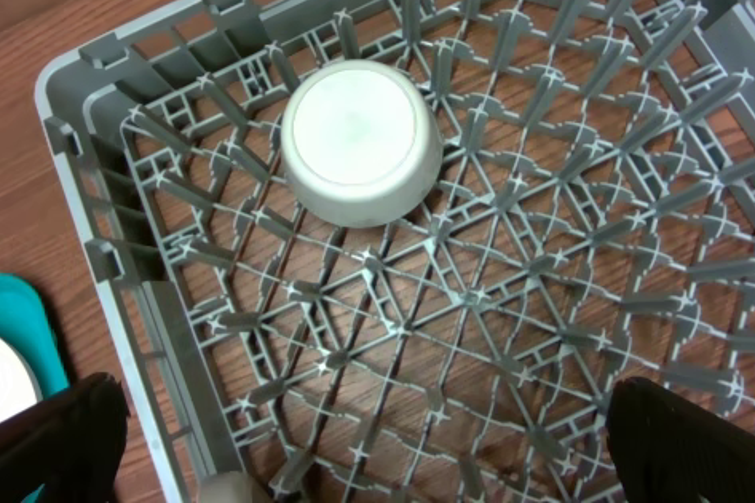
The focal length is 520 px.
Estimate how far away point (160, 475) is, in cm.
29.9
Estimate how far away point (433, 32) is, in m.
0.44
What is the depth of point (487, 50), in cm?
43.0
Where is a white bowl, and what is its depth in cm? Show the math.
Location: (361, 138)
Endpoints: (361, 61), (361, 225)
Size in the image = 225 − 61 = 164 px
Actual size ≈ 11.0 cm
Distance = focal length × actual size ÷ size in the image = 520 × 11.0 ÷ 164 = 34.9 cm
